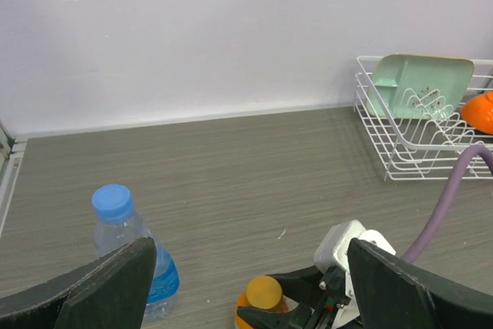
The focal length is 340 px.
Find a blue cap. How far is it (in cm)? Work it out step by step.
Pixel: (111, 200)
Endpoints: (107, 185), (119, 223)
Apparent size = sqrt((119 - 107)^2 + (223 - 185)^2) = 40 px
Physical size ≈ 3.4 cm
Distance from the camera = focal length * physical size / apparent size = 340 * 3.4 / 40 = 28.9 cm
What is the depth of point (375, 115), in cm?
74.2
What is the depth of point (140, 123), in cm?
71.5
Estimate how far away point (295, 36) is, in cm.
68.1
